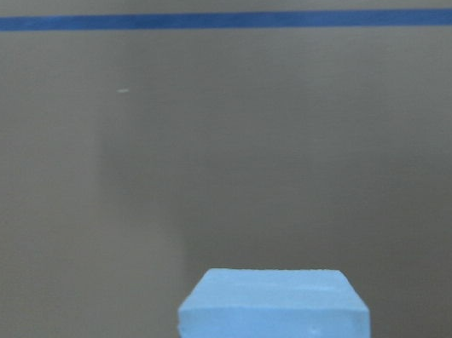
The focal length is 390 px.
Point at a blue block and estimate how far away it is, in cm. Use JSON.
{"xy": [234, 303], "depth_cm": 12.6}
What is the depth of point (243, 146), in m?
0.235
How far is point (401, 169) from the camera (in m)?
0.223
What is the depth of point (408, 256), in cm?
21.8
